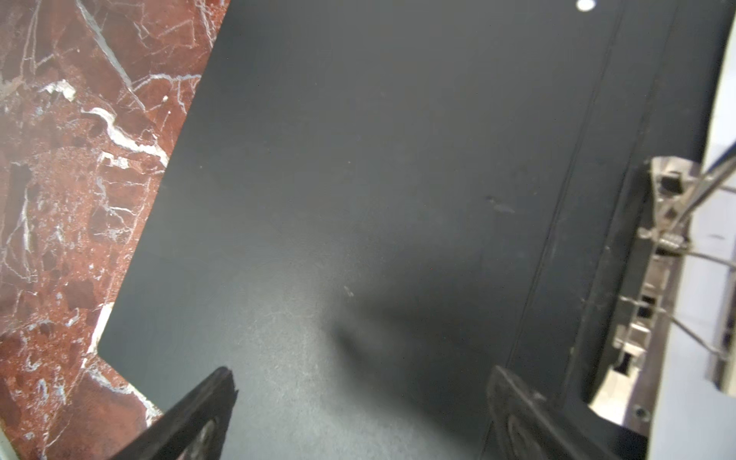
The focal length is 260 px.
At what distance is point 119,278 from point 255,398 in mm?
134

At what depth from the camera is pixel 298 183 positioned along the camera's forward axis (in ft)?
0.50

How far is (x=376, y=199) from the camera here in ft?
0.45

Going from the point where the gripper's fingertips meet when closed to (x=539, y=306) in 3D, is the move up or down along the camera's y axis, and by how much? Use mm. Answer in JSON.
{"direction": "up", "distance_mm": 20}

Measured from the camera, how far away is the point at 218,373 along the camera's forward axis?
89mm

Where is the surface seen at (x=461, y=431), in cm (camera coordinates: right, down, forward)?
(4.5, 8.2, 11.4)

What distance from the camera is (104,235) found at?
0.20 meters

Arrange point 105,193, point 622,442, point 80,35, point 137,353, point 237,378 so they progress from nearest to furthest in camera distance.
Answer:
point 622,442 → point 237,378 → point 137,353 → point 105,193 → point 80,35

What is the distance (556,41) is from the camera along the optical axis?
12.4 centimetres

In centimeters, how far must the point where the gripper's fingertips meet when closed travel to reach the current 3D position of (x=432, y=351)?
4.5

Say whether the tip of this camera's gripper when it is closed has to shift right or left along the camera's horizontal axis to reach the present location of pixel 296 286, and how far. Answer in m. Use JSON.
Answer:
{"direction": "left", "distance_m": 0.034}

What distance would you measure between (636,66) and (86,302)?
1.153ft

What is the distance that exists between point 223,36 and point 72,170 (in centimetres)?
16.7

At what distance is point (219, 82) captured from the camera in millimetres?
181

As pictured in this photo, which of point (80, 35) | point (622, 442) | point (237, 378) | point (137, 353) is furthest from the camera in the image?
point (80, 35)

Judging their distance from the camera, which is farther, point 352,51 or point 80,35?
point 80,35

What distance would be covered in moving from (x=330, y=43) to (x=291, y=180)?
0.273ft

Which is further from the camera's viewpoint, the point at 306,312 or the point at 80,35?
the point at 80,35

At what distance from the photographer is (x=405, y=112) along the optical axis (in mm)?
141

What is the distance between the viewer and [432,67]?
14.0cm

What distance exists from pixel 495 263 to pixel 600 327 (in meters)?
0.04

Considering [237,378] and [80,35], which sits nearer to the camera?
[237,378]

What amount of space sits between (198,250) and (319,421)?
0.12m

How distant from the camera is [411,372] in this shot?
123 mm

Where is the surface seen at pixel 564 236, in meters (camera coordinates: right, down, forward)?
(0.090, 0.002, 0.113)

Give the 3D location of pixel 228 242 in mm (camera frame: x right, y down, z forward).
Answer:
(-81, 6, 161)

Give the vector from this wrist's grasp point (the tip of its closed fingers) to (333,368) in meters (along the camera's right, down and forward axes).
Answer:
(-0.012, 0.015, 0.039)
